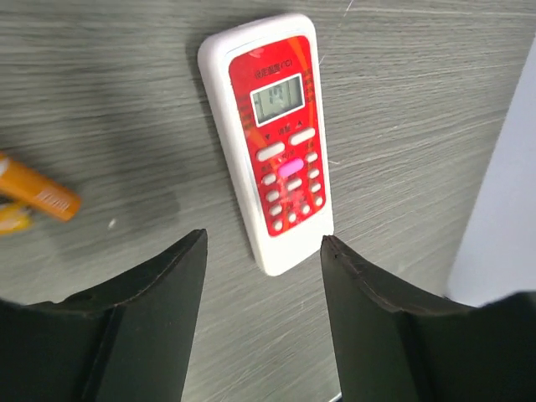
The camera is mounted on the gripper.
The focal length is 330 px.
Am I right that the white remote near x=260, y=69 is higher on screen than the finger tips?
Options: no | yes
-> yes
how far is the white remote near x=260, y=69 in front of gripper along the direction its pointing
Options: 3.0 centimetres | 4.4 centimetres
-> 4.4 centimetres
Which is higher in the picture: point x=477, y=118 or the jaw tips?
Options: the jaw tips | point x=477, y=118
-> point x=477, y=118
